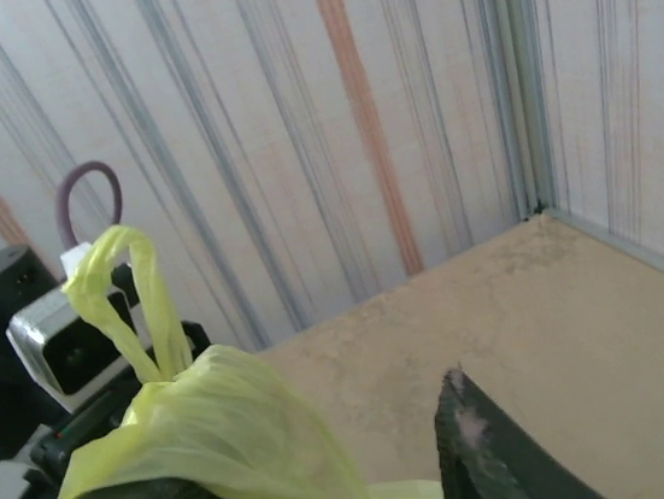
Estimate depth: pixel (x=583, y=254). Use m.
0.680
Estimate depth: pixel (x=52, y=171). Use m.
0.631
Estimate depth: pixel (x=251, y=301). Use m.
0.792
Estimate depth: pixel (x=497, y=292). Use m.
0.675
Estimate depth: pixel (x=599, y=152). Use m.
0.672
Estimate depth: pixel (x=5, y=63). Use m.
0.569
depth from camera for pixel (x=41, y=254)
Use m.
0.670
